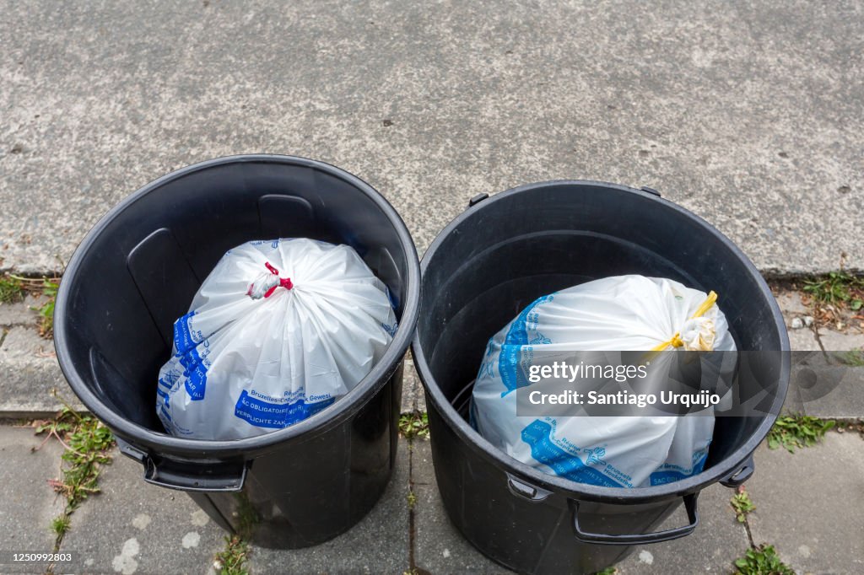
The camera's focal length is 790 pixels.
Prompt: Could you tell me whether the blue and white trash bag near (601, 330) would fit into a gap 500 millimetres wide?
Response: yes

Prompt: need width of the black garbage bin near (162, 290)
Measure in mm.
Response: 515 millimetres

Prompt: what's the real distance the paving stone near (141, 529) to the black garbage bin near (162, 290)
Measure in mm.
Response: 408 millimetres

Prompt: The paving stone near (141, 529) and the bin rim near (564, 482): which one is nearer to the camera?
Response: the bin rim

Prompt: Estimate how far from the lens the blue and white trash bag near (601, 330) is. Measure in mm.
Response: 1053 millimetres

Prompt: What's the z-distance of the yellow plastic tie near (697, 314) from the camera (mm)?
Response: 1041 millimetres

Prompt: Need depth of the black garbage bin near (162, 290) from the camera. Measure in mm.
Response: 1212 millimetres

